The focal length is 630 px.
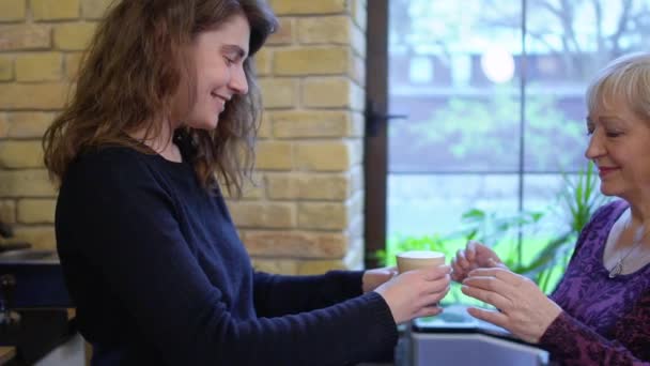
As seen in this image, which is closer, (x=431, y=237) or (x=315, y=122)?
(x=315, y=122)

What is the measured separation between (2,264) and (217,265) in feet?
2.22

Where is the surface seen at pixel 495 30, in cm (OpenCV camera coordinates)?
(54, -48, 199)

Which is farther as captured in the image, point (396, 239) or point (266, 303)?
point (396, 239)

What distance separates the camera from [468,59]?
79.6 inches

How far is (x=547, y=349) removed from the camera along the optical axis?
1141 mm

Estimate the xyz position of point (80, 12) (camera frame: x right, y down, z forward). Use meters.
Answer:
(-0.67, -0.47, 1.73)

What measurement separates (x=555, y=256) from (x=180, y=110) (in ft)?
4.01

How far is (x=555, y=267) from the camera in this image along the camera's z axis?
6.12 feet

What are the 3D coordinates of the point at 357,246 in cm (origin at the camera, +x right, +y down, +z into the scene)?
(10, 20, 195)

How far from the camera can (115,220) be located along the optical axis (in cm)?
87

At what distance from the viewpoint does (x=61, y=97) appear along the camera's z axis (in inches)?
68.8

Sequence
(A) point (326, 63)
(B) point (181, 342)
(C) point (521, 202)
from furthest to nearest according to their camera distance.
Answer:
(C) point (521, 202)
(A) point (326, 63)
(B) point (181, 342)

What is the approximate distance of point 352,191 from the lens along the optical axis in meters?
1.81

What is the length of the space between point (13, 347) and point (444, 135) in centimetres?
138

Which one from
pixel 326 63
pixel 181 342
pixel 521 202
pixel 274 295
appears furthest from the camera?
pixel 521 202

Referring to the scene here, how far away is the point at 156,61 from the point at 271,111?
721 mm

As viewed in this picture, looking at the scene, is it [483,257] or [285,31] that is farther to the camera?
[285,31]

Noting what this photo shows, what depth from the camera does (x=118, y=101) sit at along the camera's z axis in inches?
39.2

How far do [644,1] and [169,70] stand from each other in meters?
1.57

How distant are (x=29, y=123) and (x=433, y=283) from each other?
127cm

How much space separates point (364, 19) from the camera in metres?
1.95

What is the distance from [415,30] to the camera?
203 cm
